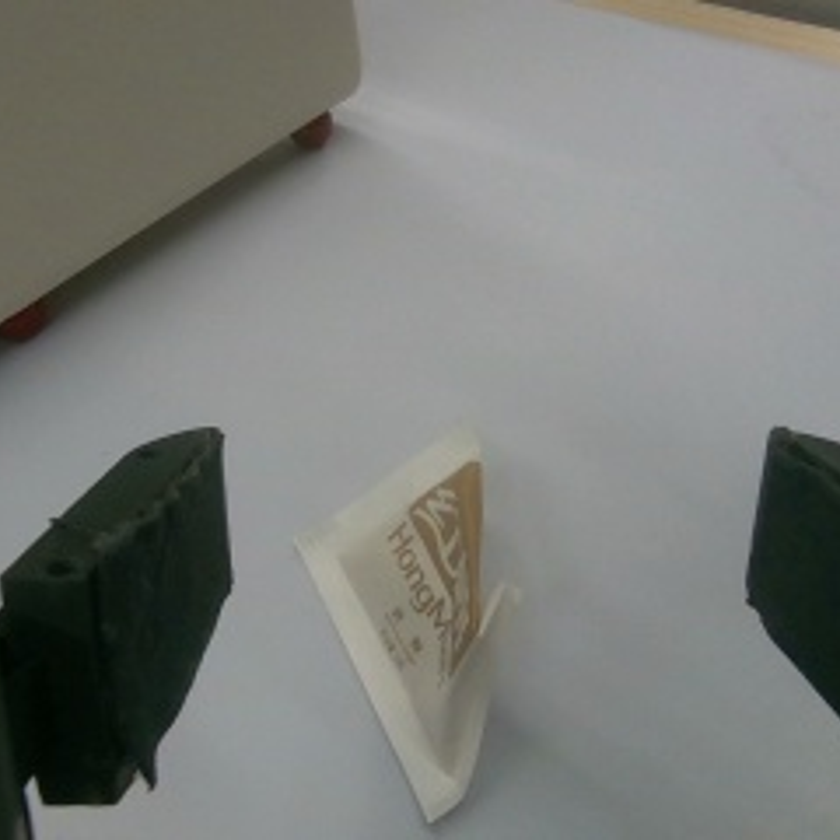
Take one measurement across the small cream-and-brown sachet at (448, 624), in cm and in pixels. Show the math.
Actual size ≈ 3.6 cm
Edges: (354, 670), (506, 597)
Apparent size = sqrt((506 - 354)^2 + (670 - 597)^2) = 169 px
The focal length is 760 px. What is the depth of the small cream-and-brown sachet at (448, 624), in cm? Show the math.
Depth = focal length * actual size / apparent size = 760 * 3.6 / 169 = 16.2 cm
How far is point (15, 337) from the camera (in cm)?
22.4
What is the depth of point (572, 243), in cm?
23.8
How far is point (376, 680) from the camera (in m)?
0.16
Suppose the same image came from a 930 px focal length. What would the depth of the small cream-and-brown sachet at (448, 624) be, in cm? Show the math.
Depth = focal length * actual size / apparent size = 930 * 3.6 / 169 = 19.8 cm
